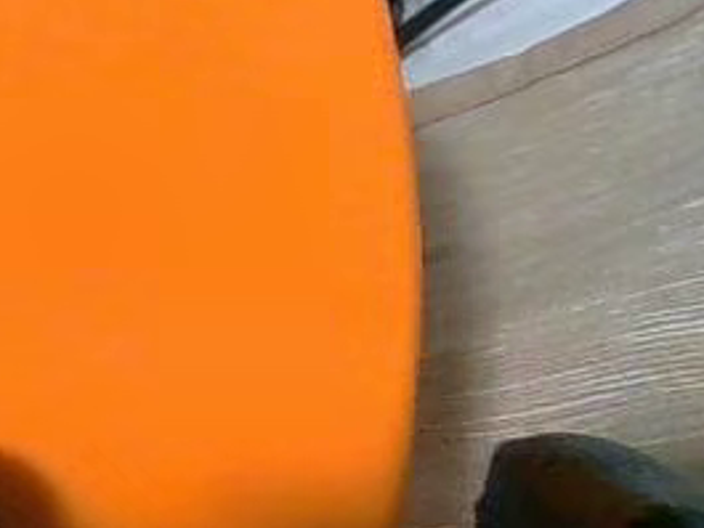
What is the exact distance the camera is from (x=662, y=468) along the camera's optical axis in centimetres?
8.9

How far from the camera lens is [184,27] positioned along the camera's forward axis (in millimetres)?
114

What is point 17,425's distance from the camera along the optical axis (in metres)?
0.100

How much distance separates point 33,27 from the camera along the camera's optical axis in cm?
11.5

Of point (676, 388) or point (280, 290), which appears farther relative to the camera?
point (676, 388)

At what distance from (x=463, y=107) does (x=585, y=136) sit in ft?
0.173

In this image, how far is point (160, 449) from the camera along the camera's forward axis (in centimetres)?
9.9

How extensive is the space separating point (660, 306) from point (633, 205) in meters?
0.034

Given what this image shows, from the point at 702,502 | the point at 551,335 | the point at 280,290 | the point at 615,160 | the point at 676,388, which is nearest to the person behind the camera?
the point at 702,502

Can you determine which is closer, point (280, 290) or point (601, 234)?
point (280, 290)

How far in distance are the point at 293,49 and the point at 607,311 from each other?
0.245ft

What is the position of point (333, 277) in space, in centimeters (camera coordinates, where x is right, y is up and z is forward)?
(-0.2, -0.2, 11.2)

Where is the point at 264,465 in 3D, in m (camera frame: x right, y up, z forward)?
(-0.008, -0.019, 0.100)

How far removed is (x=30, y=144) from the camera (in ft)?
0.361

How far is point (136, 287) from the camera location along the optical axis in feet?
0.346

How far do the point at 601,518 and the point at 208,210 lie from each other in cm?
4.9

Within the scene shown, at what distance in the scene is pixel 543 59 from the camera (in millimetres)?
270

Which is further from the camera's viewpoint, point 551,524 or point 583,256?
point 583,256

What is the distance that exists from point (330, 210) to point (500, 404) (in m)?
0.057

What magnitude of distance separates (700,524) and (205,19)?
0.228 feet

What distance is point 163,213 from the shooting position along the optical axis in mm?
108

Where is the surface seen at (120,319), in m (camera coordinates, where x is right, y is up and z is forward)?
(-0.023, -0.006, 0.104)

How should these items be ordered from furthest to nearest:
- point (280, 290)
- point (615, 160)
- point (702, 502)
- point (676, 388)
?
point (615, 160)
point (676, 388)
point (280, 290)
point (702, 502)
